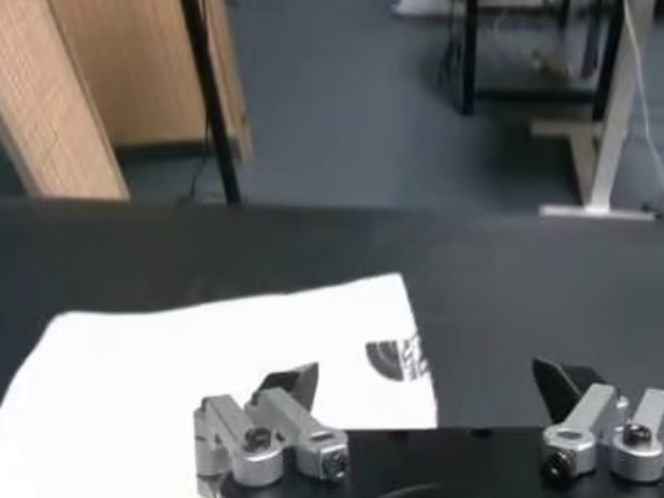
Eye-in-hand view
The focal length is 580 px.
pixel (567, 201) farther than pixel (421, 409) by: 4.6 feet
pixel (193, 140) observed depth: 6.3 feet
pixel (505, 264) camera range: 1.0 feet
closer to viewer pixel (448, 117) vs pixel (553, 37): pixel (448, 117)
estimated depth of pixel (474, 14): 6.1 feet
